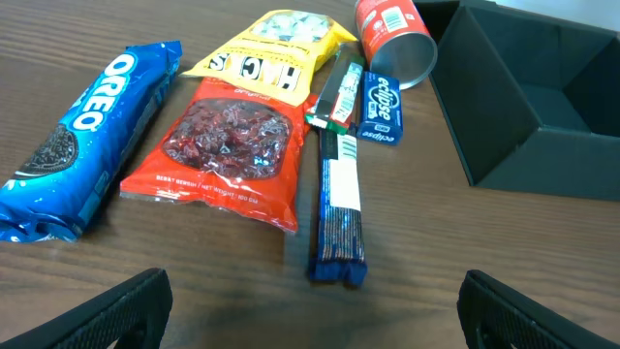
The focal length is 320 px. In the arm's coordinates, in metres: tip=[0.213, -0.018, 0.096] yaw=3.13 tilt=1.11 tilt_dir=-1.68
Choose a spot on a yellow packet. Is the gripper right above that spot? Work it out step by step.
Yellow packet: at (269, 58)
Spot straight below the gripper: (272, 345)
Offset right in the picture: about -0.025 m
Offset up in the picture: about 0.222 m
Picture right, in the arm's axes = (cos(yaw), sin(yaw)) = (cos(3.13), sin(3.13)) = (-1.000, 0.012)
Picture up, in the arm's axes = (-sin(yaw), cos(yaw)) = (-0.012, -1.000)
Move = offset right * picture right + offset up * picture up = -0.025 * (-1.000, 0.012) + 0.222 * (-0.012, -1.000) = (0.022, -0.222) m
Goal = tip + move = (0.213, -0.018) + (0.022, -0.222) = (0.235, -0.240) m
Length of the move = sqrt(0.022^2 + (-0.222)^2) = 0.223 m
Lined up (within 0.02 m)? 0.223 >= 0.02, so no
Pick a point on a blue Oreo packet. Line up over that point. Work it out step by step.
Blue Oreo packet: at (52, 192)
Spot straight below the gripper: (272, 345)
Offset right in the picture: about -0.129 m
Offset up in the picture: about 0.064 m
Picture right, in the arm's axes = (cos(yaw), sin(yaw)) = (cos(3.13), sin(3.13)) = (-1.000, 0.012)
Picture up, in the arm's axes = (-sin(yaw), cos(yaw)) = (-0.012, -1.000)
Move = offset right * picture right + offset up * picture up = -0.129 * (-1.000, 0.012) + 0.064 * (-0.012, -1.000) = (0.128, -0.066) m
Goal = tip + move = (0.213, -0.018) + (0.128, -0.066) = (0.341, -0.084) m
Length of the move = sqrt(0.128^2 + (-0.066)^2) = 0.144 m
Lined up to begin with (within 0.02 m)? 0.144 >= 0.02, so no
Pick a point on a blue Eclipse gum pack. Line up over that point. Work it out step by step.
Blue Eclipse gum pack: at (380, 129)
Spot straight below the gripper: (272, 345)
Offset right in the picture: about 0.079 m
Offset up in the picture: about 0.170 m
Picture right, in the arm's axes = (cos(yaw), sin(yaw)) = (cos(3.13), sin(3.13)) = (-1.000, 0.012)
Picture up, in the arm's axes = (-sin(yaw), cos(yaw)) = (-0.012, -1.000)
Move = offset right * picture right + offset up * picture up = 0.079 * (-1.000, 0.012) + 0.170 * (-0.012, -1.000) = (-0.081, -0.169) m
Goal = tip + move = (0.213, -0.018) + (-0.081, -0.169) = (0.132, -0.187) m
Length of the move = sqrt((-0.081)^2 + (-0.169)^2) = 0.187 m
Lined up to begin with (within 0.02 m)? 0.187 >= 0.02, so no
